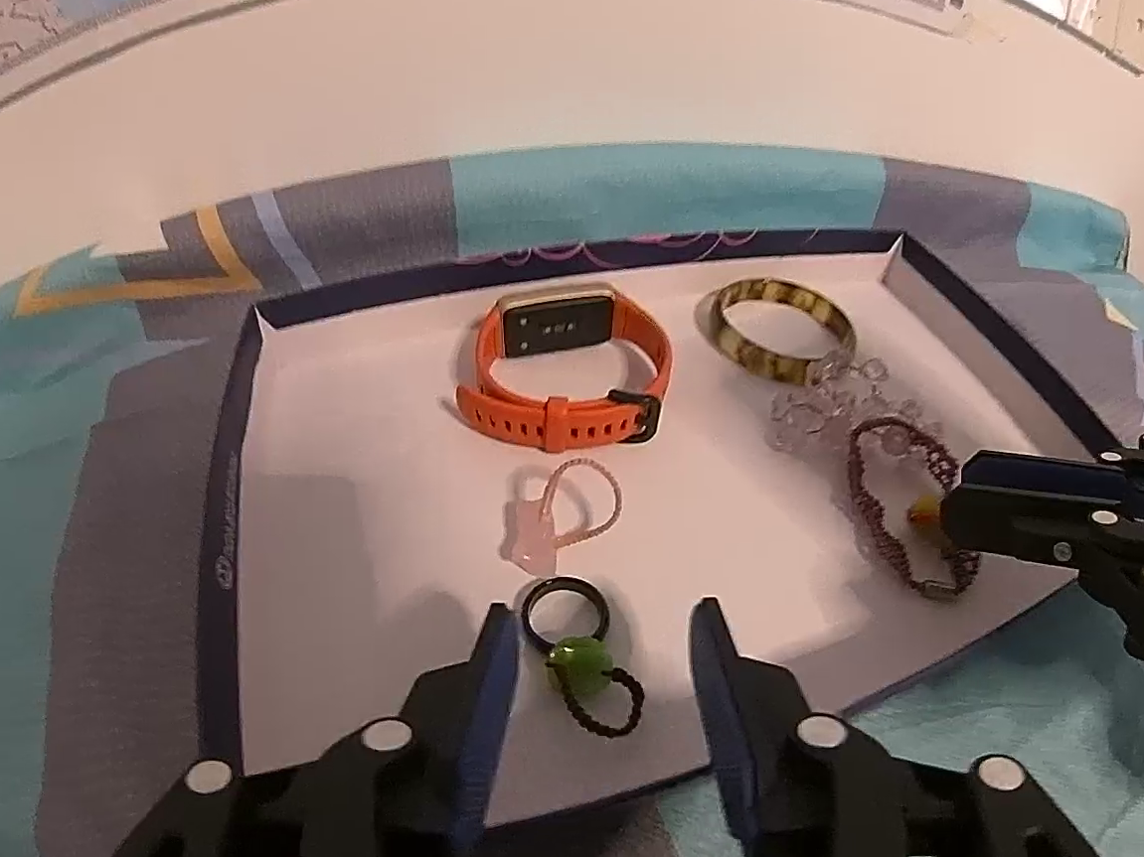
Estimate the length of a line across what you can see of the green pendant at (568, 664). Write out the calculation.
True size ≈ 1.4 cm
Endpoints: (547, 660), (608, 673)
Apparent size = √((608 − 547)² + (673 − 660)²) = 62 px
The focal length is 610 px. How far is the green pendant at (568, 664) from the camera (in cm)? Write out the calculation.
Depth = focal length × true size ÷ apparent size = 610 × 1.4 ÷ 62 = 13.8 cm
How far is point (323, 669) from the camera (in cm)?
13.7
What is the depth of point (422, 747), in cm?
7.6
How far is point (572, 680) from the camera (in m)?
0.132
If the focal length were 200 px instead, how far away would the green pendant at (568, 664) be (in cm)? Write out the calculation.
Depth = focal length × true size ÷ apparent size = 200 × 1.4 ÷ 62 = 4.5 cm
